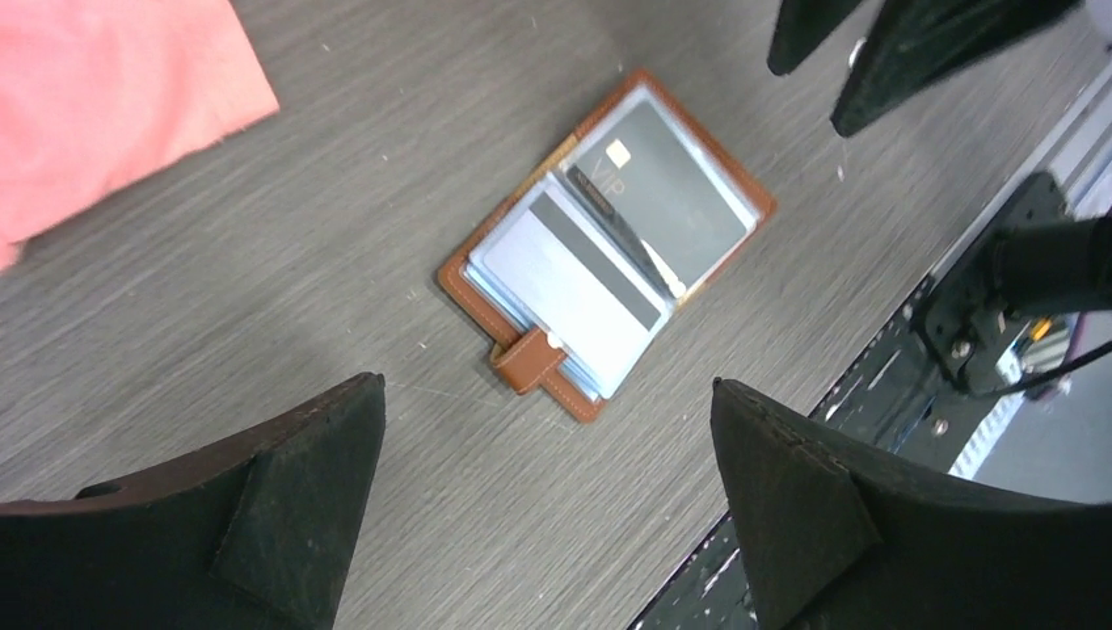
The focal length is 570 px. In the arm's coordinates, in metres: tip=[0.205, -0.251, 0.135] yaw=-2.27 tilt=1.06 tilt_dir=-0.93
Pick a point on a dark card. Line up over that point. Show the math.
Dark card: at (662, 198)
Where the gripper would land: (450, 391)
Offset right in the picture ≈ 0.097 m
Offset up in the picture ≈ 0.095 m
Picture right, in the arm's axes = (cos(yaw), sin(yaw)) = (cos(-2.27), sin(-2.27)) = (-0.644, -0.765)
Picture up, in the arm's axes = (-sin(yaw), cos(yaw)) = (0.765, -0.644)
Move = offset right × picture right + offset up × picture up = 0.097 × (-0.644, -0.765) + 0.095 × (0.765, -0.644) = (0.010, -0.135) m
New position = tip + move = (0.205, -0.251) + (0.010, -0.135) = (0.215, -0.386) m
Length of the move = √(0.010² + (-0.135)²) = 0.135 m
Lined up to begin with (within 0.02 m)? 0.135 ≥ 0.02, so no
